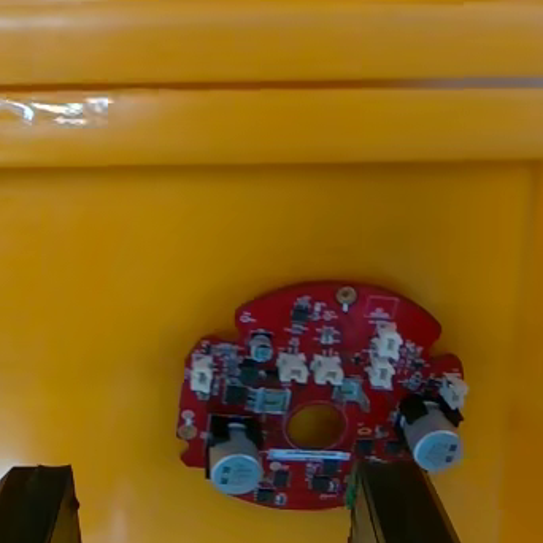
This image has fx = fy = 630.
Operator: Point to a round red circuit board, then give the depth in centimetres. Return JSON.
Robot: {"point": [321, 392], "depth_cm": 20}
